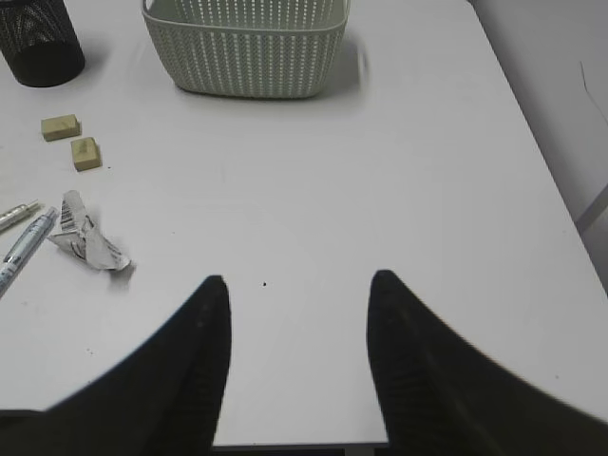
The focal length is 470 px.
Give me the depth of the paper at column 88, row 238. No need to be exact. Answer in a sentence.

That's 377 mm.

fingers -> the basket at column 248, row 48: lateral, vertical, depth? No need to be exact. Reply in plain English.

44 mm left, 28 mm up and 377 mm forward in the gripper frame.

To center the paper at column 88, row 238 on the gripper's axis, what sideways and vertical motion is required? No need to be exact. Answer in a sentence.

The alignment correction needed for the paper at column 88, row 238 in the end effector's frame is 167 mm left and 104 mm down.

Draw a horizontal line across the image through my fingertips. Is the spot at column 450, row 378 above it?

No.

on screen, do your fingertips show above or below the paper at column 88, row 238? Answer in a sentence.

The fingertips appear below the paper at column 88, row 238 in the picture.

